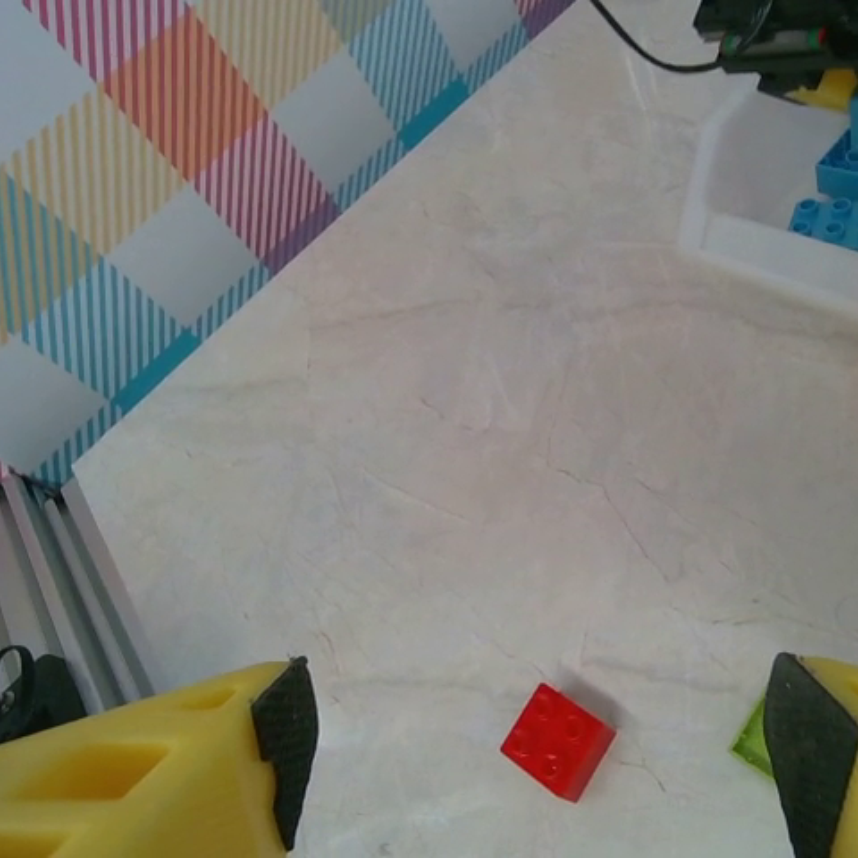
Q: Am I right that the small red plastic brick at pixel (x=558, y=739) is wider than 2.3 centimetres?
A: Yes
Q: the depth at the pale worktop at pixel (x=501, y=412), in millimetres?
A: 398 millimetres
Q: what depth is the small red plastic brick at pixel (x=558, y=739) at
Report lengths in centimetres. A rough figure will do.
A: 27 centimetres
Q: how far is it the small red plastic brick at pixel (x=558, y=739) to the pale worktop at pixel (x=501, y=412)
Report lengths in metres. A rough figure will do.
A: 0.18 metres
